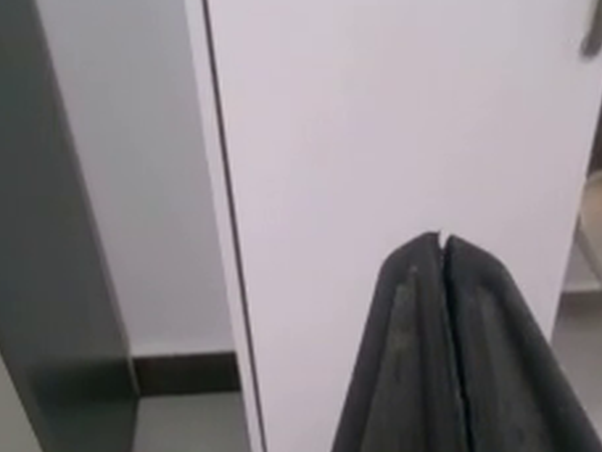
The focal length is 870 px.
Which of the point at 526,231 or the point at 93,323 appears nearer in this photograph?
the point at 526,231

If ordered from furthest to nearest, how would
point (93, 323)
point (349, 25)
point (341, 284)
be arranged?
point (93, 323)
point (341, 284)
point (349, 25)

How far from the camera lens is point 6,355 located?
62.6 centimetres

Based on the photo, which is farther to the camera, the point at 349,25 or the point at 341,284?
the point at 341,284

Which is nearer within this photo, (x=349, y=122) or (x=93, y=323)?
(x=349, y=122)

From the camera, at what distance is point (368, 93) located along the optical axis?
49.8cm

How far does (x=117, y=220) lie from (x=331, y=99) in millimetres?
424

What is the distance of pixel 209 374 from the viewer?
3.266 feet

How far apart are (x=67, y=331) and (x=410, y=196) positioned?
14.22 inches

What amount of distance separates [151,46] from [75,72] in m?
0.072

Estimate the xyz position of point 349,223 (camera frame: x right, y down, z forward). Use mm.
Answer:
(33, -1, 555)

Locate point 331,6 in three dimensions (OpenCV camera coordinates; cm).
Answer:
(1.8, -11.5, 46.7)

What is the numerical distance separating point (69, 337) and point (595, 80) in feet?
1.618

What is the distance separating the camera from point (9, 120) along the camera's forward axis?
0.654 metres

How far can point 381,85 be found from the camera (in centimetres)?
49.6

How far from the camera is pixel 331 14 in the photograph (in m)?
0.469

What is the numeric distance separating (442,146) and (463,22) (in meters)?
0.079

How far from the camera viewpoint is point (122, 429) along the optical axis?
3.042 ft

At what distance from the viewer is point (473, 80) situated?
0.494m

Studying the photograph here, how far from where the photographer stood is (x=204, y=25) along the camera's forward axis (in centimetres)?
47.0

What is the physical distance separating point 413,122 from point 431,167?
3.5cm

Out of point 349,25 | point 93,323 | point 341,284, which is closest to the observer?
point 349,25

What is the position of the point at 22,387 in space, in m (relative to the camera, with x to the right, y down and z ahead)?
(-0.205, 0.121, 0.649)
